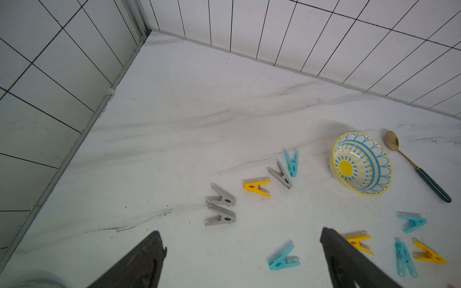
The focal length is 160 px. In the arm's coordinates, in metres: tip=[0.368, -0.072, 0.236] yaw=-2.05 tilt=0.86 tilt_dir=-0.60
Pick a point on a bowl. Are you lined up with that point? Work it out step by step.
Bowl: pixel (360, 167)
Spot straight below the gripper: (221, 220)
Error right in the image ~ 0.302 m
Error up in the image ~ 0.100 m
Image right, in the arm's axes = (cos(yaw), sin(yaw)) = (cos(-2.05), sin(-2.05)) = (-0.461, -0.887)
Image up, in the arm's axes = (-sin(yaw), cos(yaw)) = (0.887, -0.461)
Move = error right * image right + error up * image up = 0.302 * (-0.461, -0.887) + 0.100 * (0.887, -0.461) = (-0.051, -0.314) m
Goal = tip + move = (0.368, -0.072) + (-0.051, -0.314) = (0.317, -0.386) m
Length of the move = sqrt((-0.051)**2 + (-0.314)**2) = 0.318 m
Lined up (within 0.02 m)? 0.318 >= 0.02, so no
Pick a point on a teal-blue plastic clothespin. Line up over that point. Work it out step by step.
Teal-blue plastic clothespin: pixel (279, 263)
Spot straight below the gripper: (221, 220)
Error right in the image ~ 0.105 m
Error up in the image ~ -0.065 m
Image right, in the arm's axes = (cos(yaw), sin(yaw)) = (cos(-2.05), sin(-2.05)) = (-0.461, -0.887)
Image up, in the arm's axes = (-sin(yaw), cos(yaw)) = (0.887, -0.461)
Move = error right * image right + error up * image up = 0.105 * (-0.461, -0.887) + (-0.065) * (0.887, -0.461) = (-0.106, -0.063) m
Goal = tip + move = (0.368, -0.072) + (-0.106, -0.063) = (0.262, -0.135) m
Length of the move = sqrt((-0.106)**2 + (-0.063)**2) = 0.123 m
Lined up to begin with (within 0.02 m)? 0.123 >= 0.02, so no
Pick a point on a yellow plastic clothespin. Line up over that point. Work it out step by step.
Yellow plastic clothespin: pixel (252, 187)
Spot straight below the gripper: (221, 220)
Error right in the image ~ 0.060 m
Error up in the image ~ 0.056 m
Image right, in the arm's axes = (cos(yaw), sin(yaw)) = (cos(-2.05), sin(-2.05)) = (-0.461, -0.887)
Image up, in the arm's axes = (-sin(yaw), cos(yaw)) = (0.887, -0.461)
Move = error right * image right + error up * image up = 0.060 * (-0.461, -0.887) + 0.056 * (0.887, -0.461) = (0.022, -0.079) m
Goal = tip + move = (0.368, -0.072) + (0.022, -0.079) = (0.390, -0.151) m
Length of the move = sqrt(0.022**2 + (-0.079)**2) = 0.082 m
Lined up to begin with (within 0.02 m)? 0.082 >= 0.02, so no
